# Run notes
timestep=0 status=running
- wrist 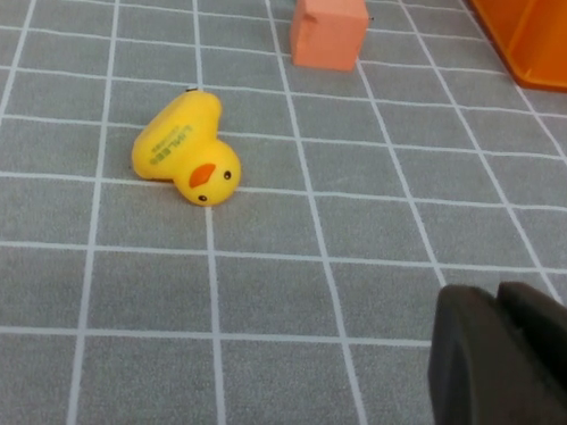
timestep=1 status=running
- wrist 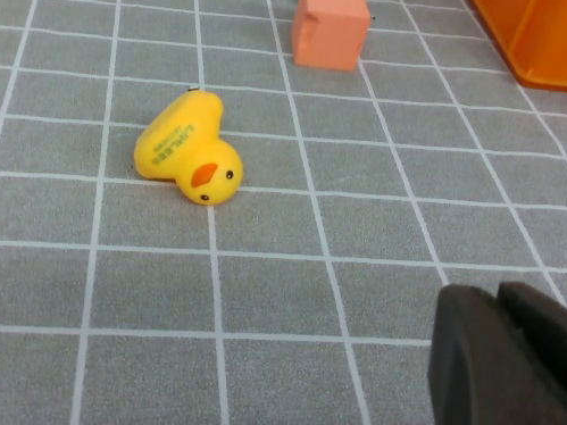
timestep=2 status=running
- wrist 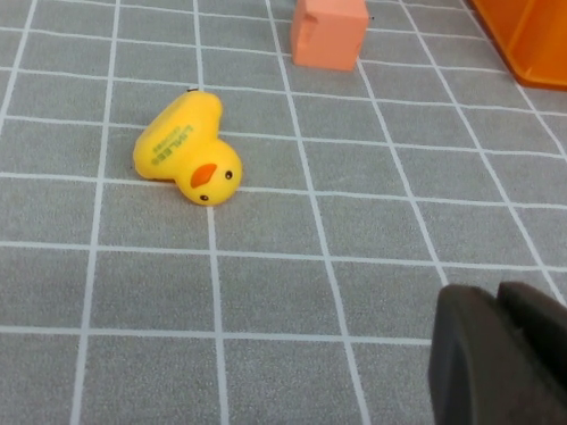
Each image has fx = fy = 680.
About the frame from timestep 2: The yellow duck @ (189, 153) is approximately 4.6cm in width.
